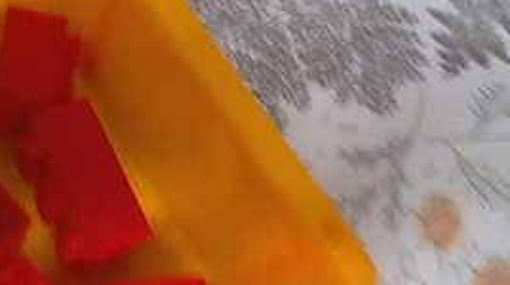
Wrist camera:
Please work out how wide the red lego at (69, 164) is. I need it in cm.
3.0 centimeters

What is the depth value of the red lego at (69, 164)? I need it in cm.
22.3 centimeters

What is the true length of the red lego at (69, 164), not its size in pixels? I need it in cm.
4.9 centimeters

